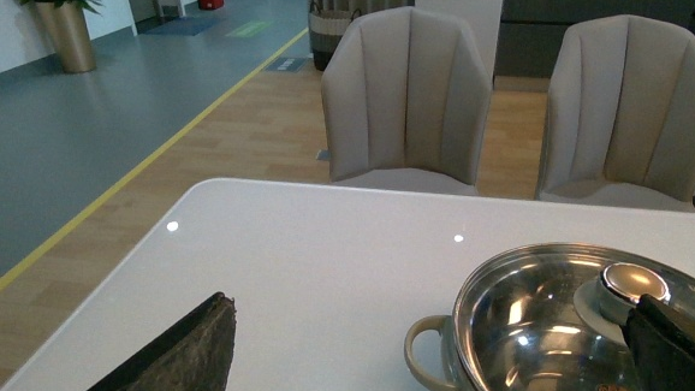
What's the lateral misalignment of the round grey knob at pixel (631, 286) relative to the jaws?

161 mm right

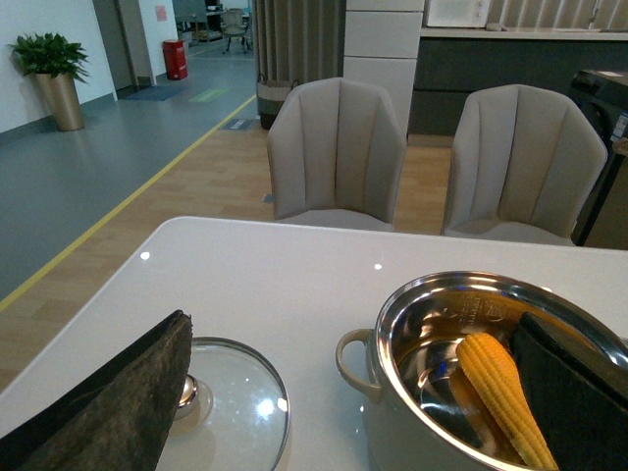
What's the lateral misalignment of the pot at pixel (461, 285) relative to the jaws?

164 mm right

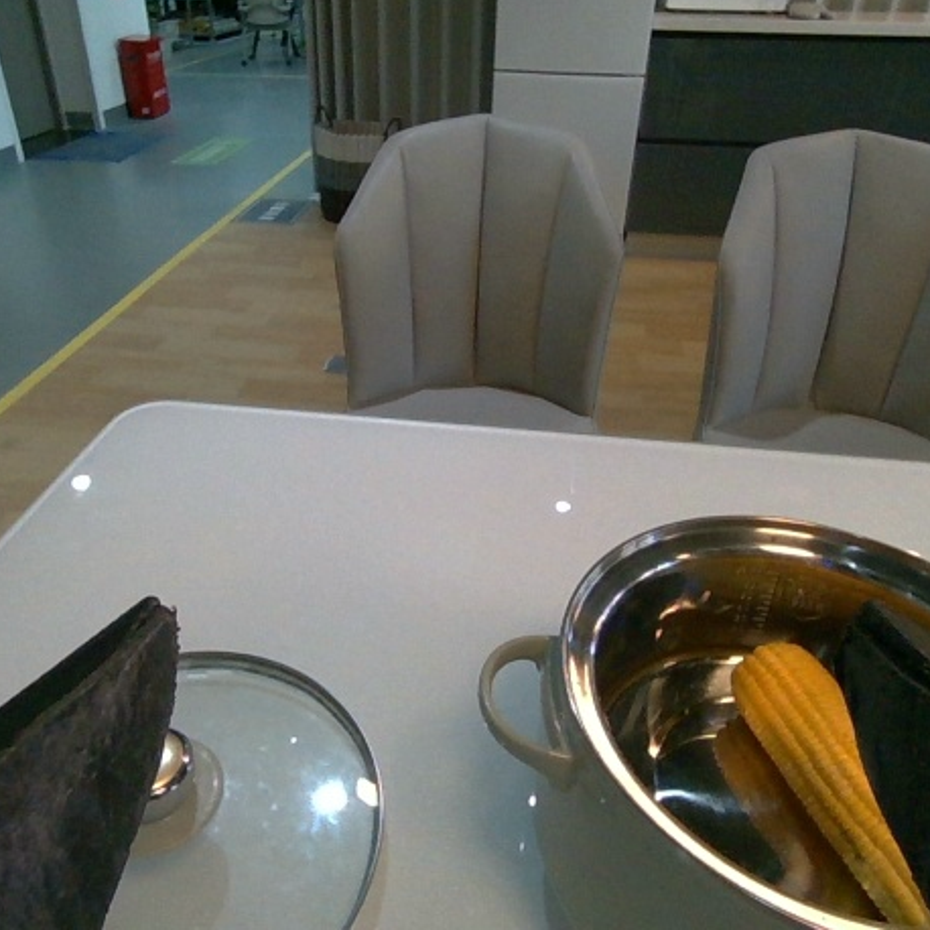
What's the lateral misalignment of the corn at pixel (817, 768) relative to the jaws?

181 mm right

